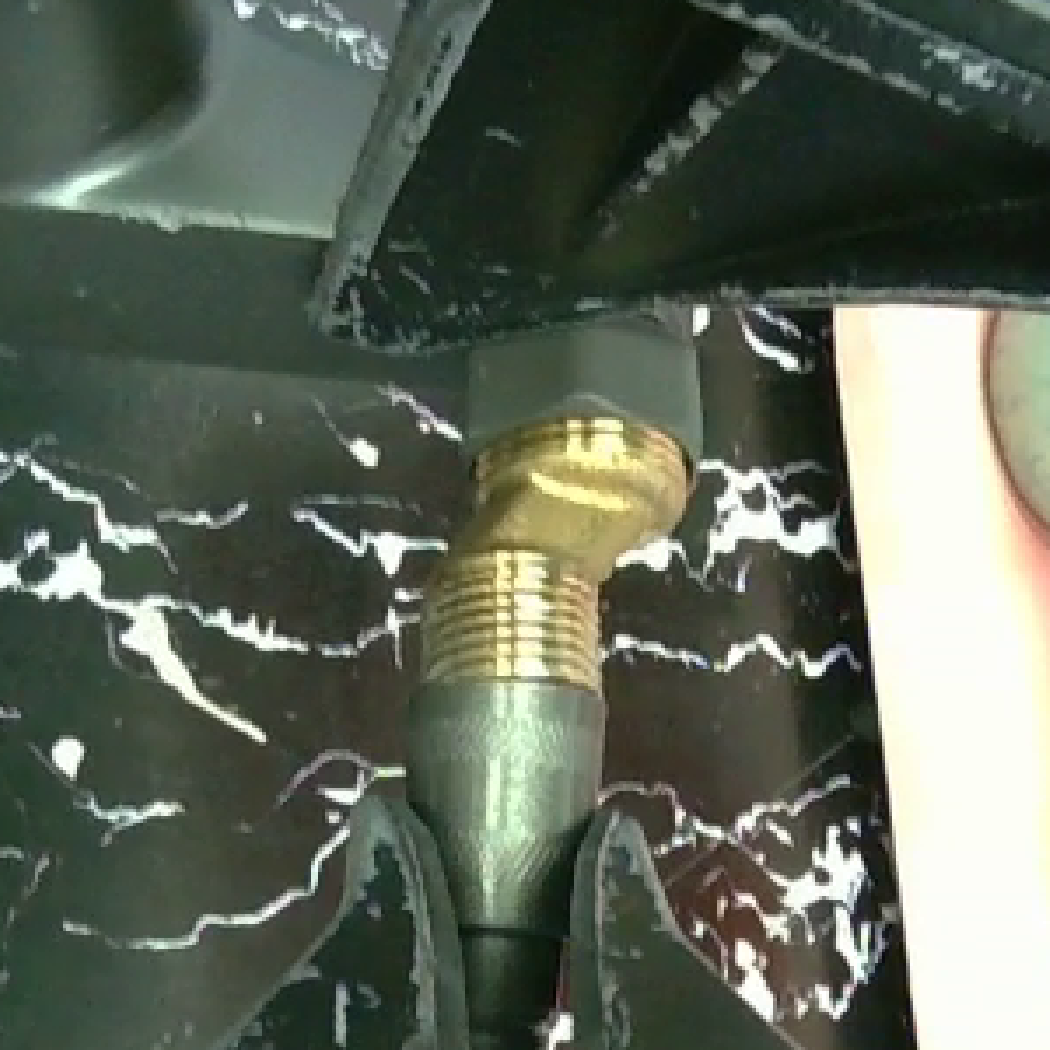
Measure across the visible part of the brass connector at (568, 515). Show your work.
Real span ≈ 3.1 cm
Opposite edges: (508, 677), (605, 418)
Span in pixels = √((605 - 508)² + (677 - 418)²) = 277 px
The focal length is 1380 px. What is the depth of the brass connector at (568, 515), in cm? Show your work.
Depth = focal length · real span / span in pixels = 1380 · 3.1 / 277 = 15.4 cm
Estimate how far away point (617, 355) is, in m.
0.152
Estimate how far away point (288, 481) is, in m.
0.268
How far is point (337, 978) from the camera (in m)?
0.095
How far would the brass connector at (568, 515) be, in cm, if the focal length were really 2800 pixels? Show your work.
Depth = focal length · real span / span in pixels = 2800 · 3.1 / 277 = 31.3 cm
